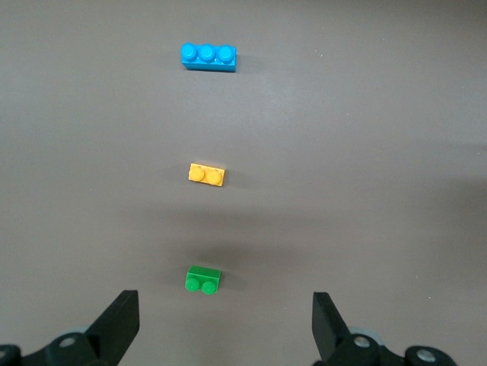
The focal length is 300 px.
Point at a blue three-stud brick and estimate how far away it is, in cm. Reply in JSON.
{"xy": [210, 57], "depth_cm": 51.0}
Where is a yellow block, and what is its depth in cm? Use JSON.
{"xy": [200, 173], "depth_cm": 53.2}
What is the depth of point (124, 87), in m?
0.556
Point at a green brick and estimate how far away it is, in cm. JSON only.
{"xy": [202, 278], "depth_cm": 56.6}
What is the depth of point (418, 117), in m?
0.557
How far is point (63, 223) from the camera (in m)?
0.593
